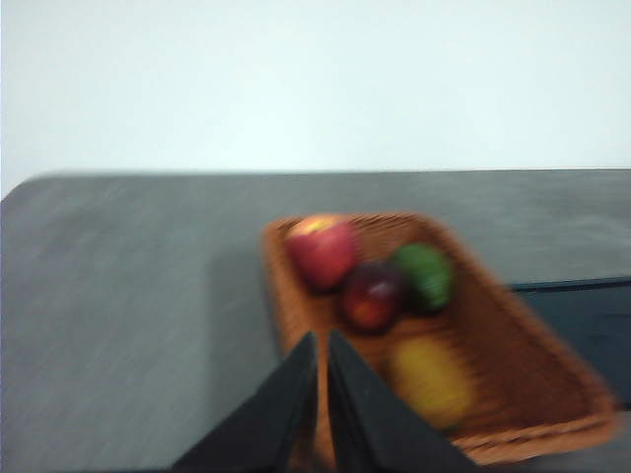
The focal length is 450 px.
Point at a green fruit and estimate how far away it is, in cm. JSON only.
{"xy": [426, 266], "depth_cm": 40.6}
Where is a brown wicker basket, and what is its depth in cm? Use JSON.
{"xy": [542, 403], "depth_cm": 31.2}
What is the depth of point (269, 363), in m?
0.37
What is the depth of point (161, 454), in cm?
29.5
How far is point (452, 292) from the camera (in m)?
0.41
